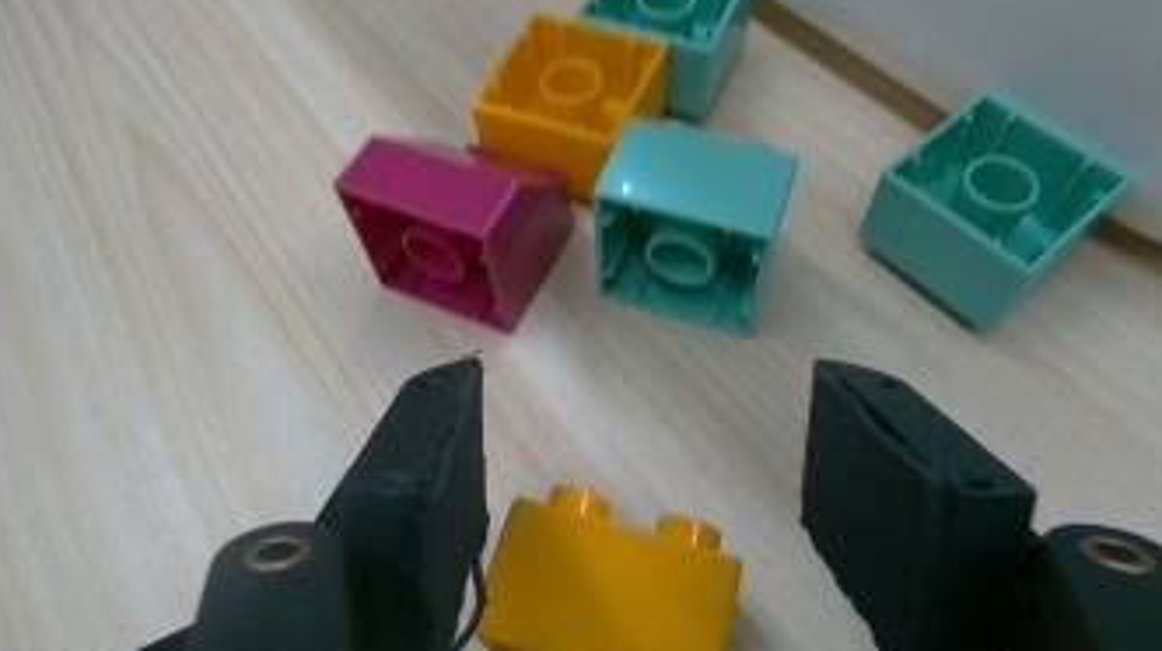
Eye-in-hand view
Question: I need the actual distance from the orange plastic brick seen at (610, 614) to the teal block seen at (691, 183), not the on-screen one. [inches]
Answer: 2.8 inches.

Question: Width of the teal block seen at (691, 183) greater than 2 inches? Return a boolean.
Answer: False

Question: Next: the orange plastic brick seen at (610, 614) or the teal block seen at (691, 183), which is closer to the camera?
Answer: The orange plastic brick.

